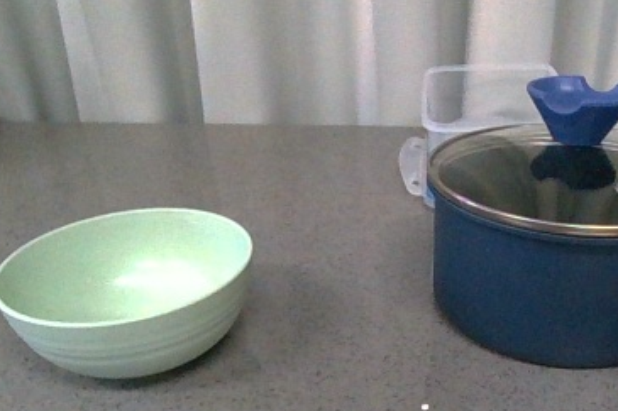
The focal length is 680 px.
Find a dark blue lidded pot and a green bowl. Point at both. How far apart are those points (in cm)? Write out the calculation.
Dark blue lidded pot: pixel (574, 249), depth ≈ 33.5 cm
Green bowl: pixel (122, 288), depth ≈ 42.6 cm
Offset across the image ≈ 26.4 cm
Depth offset = 42.6 - 33.5 = 9.1 cm
Straight-line distance = √(offset across the image² + depth offset²) = √(26.4² + 9.1²) = 27.9 cm
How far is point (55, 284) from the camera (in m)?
0.39
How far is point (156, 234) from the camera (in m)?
0.43
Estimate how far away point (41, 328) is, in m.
0.32
